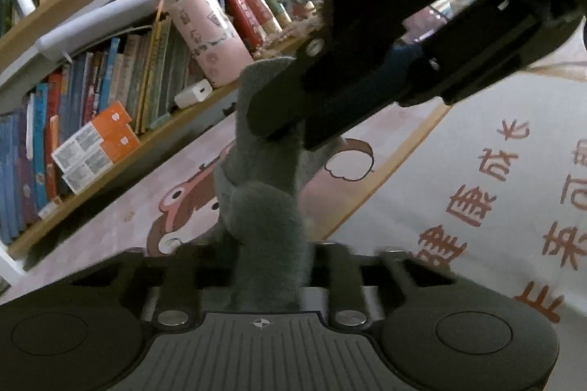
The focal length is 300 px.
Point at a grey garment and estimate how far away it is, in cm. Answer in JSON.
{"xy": [261, 177], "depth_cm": 10.2}
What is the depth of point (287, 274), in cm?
9.0
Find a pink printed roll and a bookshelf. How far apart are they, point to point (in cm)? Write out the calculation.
Pink printed roll: pixel (200, 19), depth ≈ 43.3 cm
Bookshelf: pixel (184, 116), depth ≈ 47.3 cm
Offset in the image plane ≈ 15.2 cm
Depth offset = 47.3 - 43.3 = 4.0 cm
Total distance = √(offset in the image plane² + depth offset²) = √(15.2² + 4.0²) = 15.7 cm
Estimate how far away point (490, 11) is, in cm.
7.4
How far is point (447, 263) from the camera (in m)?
0.12
